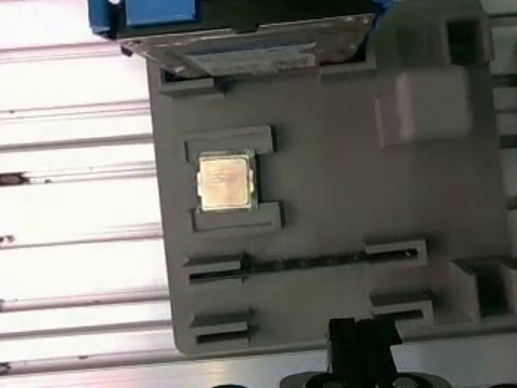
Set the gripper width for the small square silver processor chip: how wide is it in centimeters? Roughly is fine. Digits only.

3

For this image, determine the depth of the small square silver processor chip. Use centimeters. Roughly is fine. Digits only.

35

